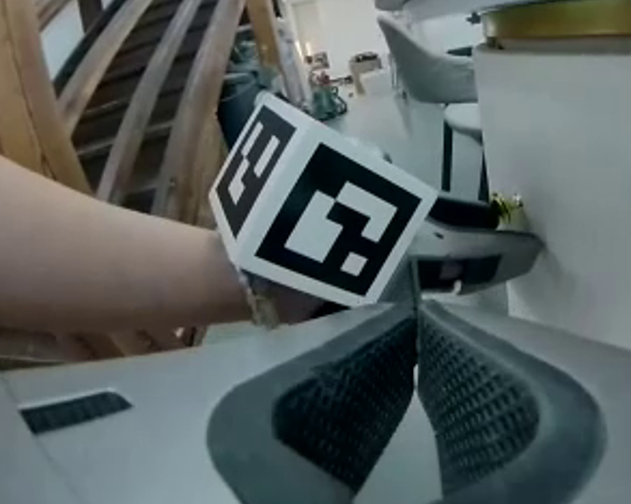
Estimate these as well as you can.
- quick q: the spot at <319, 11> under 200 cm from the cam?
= No.
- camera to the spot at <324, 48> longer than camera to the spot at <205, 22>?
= Yes.
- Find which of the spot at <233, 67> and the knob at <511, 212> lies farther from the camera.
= spot at <233, 67>
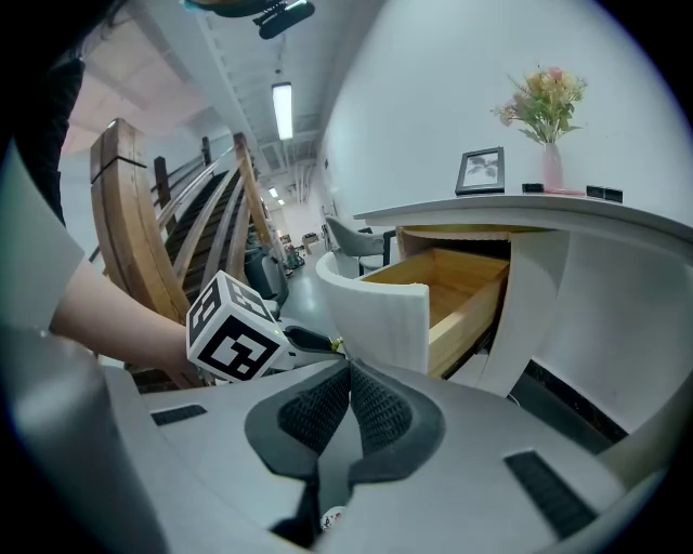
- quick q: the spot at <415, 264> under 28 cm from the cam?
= No.
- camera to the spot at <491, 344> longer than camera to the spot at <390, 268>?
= No.
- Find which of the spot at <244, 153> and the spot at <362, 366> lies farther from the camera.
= spot at <244, 153>
